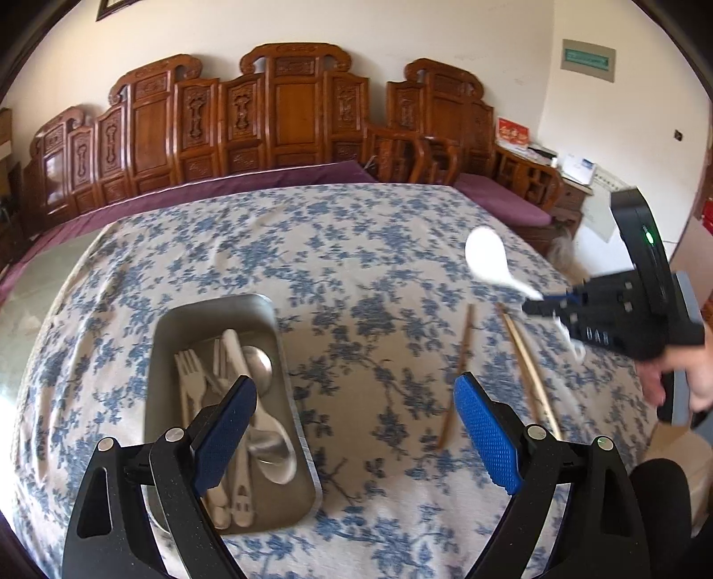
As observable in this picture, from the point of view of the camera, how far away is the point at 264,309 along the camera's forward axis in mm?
257

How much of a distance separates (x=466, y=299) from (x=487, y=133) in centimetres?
150.5

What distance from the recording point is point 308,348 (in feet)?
0.922

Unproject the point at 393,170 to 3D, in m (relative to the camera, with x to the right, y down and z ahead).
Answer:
(0.140, -0.500, 0.941)

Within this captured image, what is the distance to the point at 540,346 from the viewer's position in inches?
12.00

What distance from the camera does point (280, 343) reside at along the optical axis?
0.221 meters

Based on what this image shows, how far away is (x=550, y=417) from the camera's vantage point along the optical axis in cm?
22.6

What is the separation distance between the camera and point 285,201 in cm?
54.8

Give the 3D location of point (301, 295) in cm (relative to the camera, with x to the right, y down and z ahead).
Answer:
(-6.8, -0.9, 33.9)

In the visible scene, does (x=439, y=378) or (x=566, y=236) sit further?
(x=566, y=236)

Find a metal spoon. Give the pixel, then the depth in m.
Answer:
(268,441), 0.183 m

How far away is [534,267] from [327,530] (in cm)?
53.7

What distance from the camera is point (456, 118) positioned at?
1.198 metres

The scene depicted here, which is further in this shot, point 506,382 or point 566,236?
point 566,236

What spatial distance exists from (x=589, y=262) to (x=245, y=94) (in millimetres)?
2206

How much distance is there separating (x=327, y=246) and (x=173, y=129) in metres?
1.142

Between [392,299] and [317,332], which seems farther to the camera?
[392,299]

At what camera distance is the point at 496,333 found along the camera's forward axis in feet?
1.041
